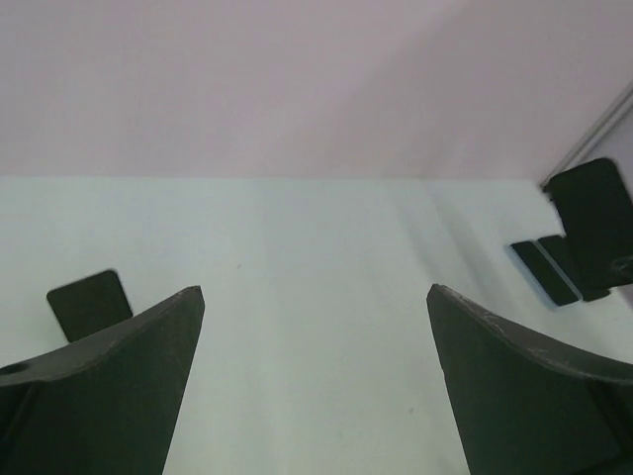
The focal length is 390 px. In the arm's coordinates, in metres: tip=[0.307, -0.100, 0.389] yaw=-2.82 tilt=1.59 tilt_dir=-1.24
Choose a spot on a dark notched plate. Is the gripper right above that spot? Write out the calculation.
Dark notched plate: pixel (91, 304)
Going straight down, the gripper lands at: (249, 471)
Gap right in the image ≈ -0.190 m
Gap up in the image ≈ 0.132 m
Image right, in the arm's axes = (cos(yaw), sin(yaw)) = (cos(-2.82), sin(-2.82)) = (-0.949, -0.316)
Image up, in the arm's axes = (-sin(yaw), cos(yaw)) = (0.316, -0.949)
Move = gap right * image right + gap up * image up = -0.190 * (-0.949, -0.316) + 0.132 * (0.316, -0.949) = (0.222, -0.065) m
Goal = tip + move = (0.307, -0.100) + (0.222, -0.065) = (0.529, -0.165) m
Distance to move = sqrt(0.222^2 + (-0.065)^2) = 0.231 m
Lined up (within 0.02 m)? 0.231 >= 0.02, so no
